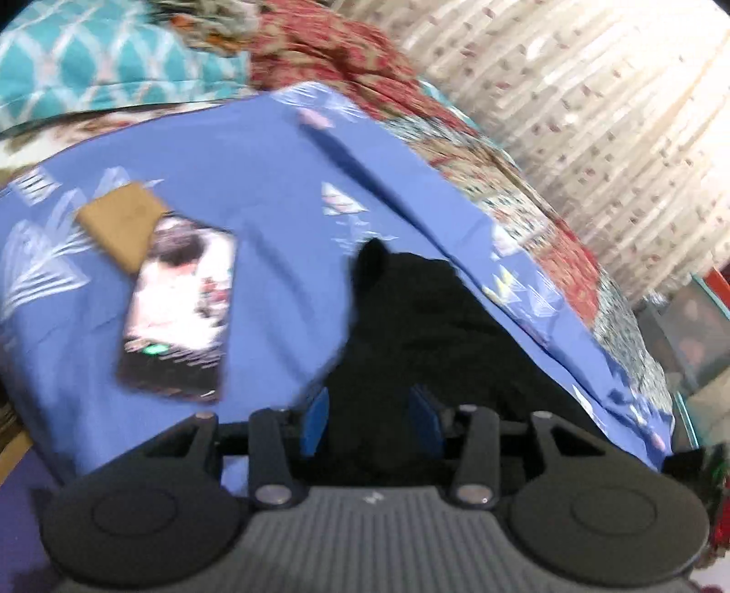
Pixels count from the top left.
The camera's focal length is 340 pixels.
[request] Is it the phone at (178, 306) or the blue sheet at (256, 183) that's closer to the camera?
[reply] The phone, by the look of it.
[request] Is it the spot at pixel (144, 392) or the spot at pixel (161, 232) that's closer to the camera?
[reply] The spot at pixel (144, 392), by the look of it.
[request] Is it the spot at pixel (539, 101) or the spot at pixel (122, 373) that's closer to the camera?
[reply] The spot at pixel (122, 373), by the look of it.
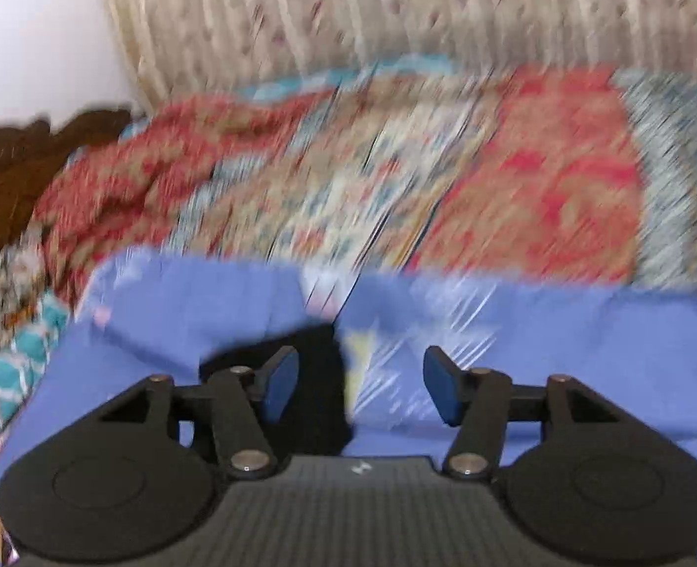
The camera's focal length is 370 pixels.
[request] Is it the pants at (318, 384) or the spot at pixel (630, 380) that's closer to the camera?
[reply] The spot at pixel (630, 380), by the look of it.
[request] Is it the patterned red quilt at (515, 171) or the curtain at (367, 9) that's closer to the camera?
[reply] The patterned red quilt, by the look of it.
[request] Is it the spot at pixel (187, 458) or the spot at pixel (319, 360) that's closer to the camera?
[reply] The spot at pixel (187, 458), by the look of it.
